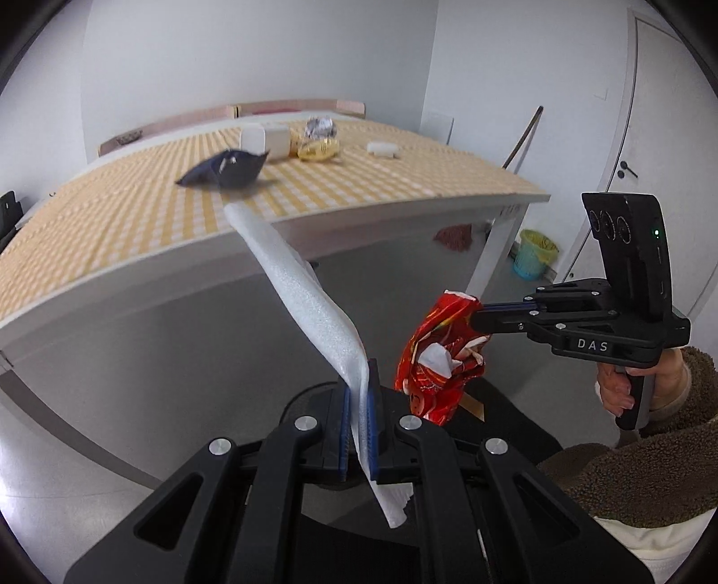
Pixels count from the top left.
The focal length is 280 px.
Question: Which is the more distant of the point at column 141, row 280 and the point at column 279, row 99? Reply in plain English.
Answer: Looks like the point at column 279, row 99.

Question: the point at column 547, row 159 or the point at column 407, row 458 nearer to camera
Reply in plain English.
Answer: The point at column 407, row 458, by the look of it.

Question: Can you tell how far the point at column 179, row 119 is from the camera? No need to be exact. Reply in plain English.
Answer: 119 cm, roughly.

